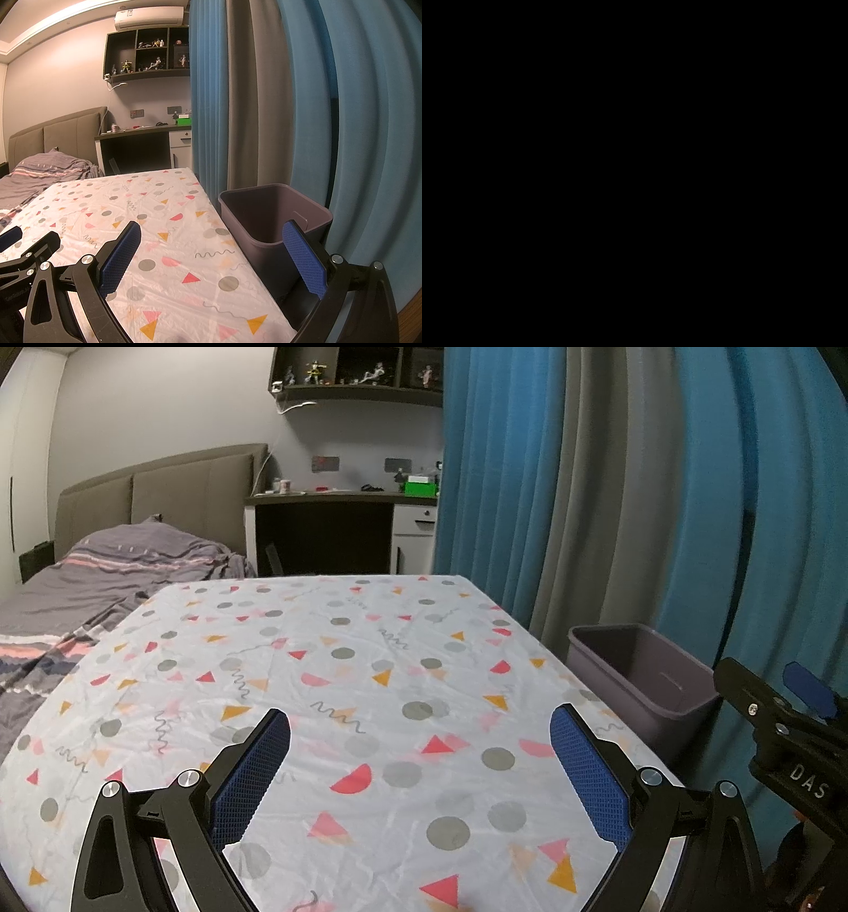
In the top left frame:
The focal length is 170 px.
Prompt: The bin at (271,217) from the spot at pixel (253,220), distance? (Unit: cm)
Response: 6.9 centimeters

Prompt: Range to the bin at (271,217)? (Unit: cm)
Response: 53.1 centimeters

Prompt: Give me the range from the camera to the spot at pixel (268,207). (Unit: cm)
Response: 51.9 centimeters

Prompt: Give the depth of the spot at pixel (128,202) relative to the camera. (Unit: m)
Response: 0.492 meters

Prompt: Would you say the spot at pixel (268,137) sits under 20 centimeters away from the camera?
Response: No

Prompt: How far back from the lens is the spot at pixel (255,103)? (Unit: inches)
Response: 21.8 inches

